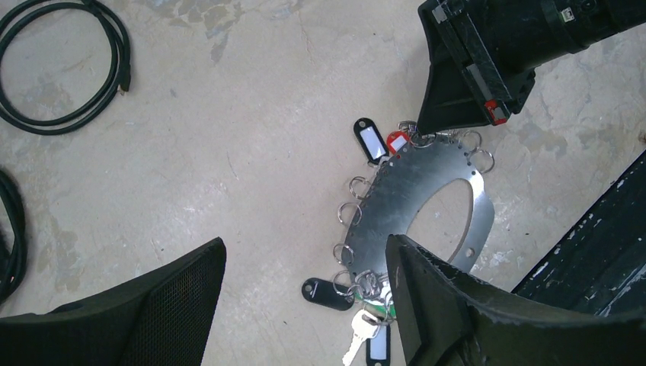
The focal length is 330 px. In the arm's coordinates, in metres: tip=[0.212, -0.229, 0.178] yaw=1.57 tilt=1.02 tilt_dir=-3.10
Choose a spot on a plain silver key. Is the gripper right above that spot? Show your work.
Plain silver key: pixel (364, 320)
Where the gripper would land: (328, 242)
Error right in the picture ≈ 0.034 m
Error up in the picture ≈ -0.071 m
Picture right, in the arm's axes = (cos(yaw), sin(yaw)) = (cos(1.57), sin(1.57)) = (0.001, 1.000)
Picture up, in the arm's axes = (-sin(yaw), cos(yaw)) = (-1.000, 0.001)
Move = error right × picture right + error up × picture up = 0.034 × (0.001, 1.000) + (-0.071) × (-1.000, 0.001) = (0.071, 0.034) m
Goal = tip + move = (0.212, -0.229) + (0.071, 0.034) = (0.283, -0.195) m
Length of the move = √(0.071² + 0.034²) = 0.079 m
Lined up (within 0.02 m)? 0.079 ≥ 0.02, so no
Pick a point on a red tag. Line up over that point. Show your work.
Red tag: pixel (398, 139)
Where the gripper would land: (328, 242)
Error right in the picture ≈ 0.068 m
Error up in the picture ≈ 0.099 m
Picture right, in the arm's axes = (cos(yaw), sin(yaw)) = (cos(1.57), sin(1.57)) = (0.001, 1.000)
Picture up, in the arm's axes = (-sin(yaw), cos(yaw)) = (-1.000, 0.001)
Move = error right × picture right + error up × picture up = 0.068 × (0.001, 1.000) + 0.099 × (-1.000, 0.001) = (-0.099, 0.068) m
Goal = tip + move = (0.212, -0.229) + (-0.099, 0.068) = (0.113, -0.161) m
Length of the move = √((-0.099)² + 0.068²) = 0.120 m
Lined up before moving (within 0.02 m)? 0.120 ≥ 0.02, so no
